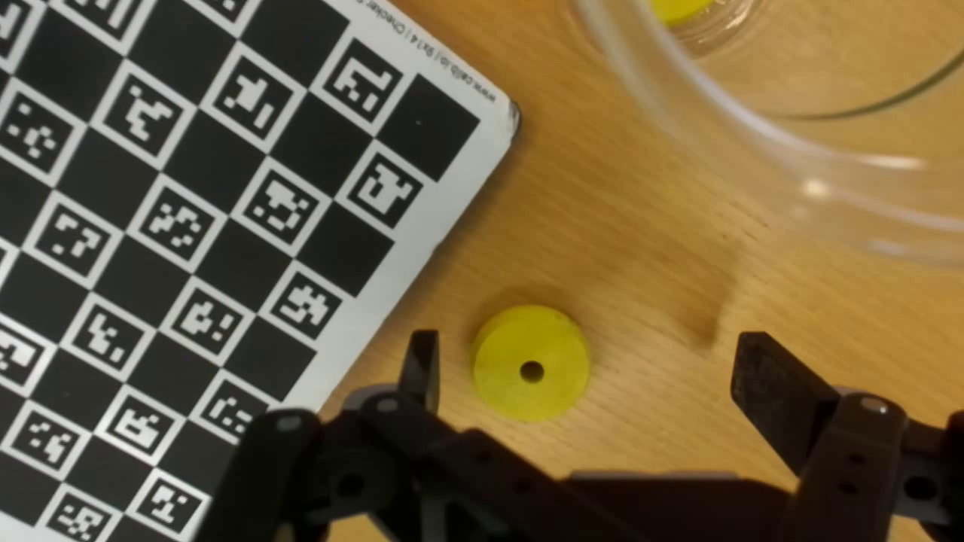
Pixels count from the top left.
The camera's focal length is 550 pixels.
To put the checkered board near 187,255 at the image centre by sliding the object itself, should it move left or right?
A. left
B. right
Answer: B. right
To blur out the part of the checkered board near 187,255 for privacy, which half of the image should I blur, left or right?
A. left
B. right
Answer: A. left
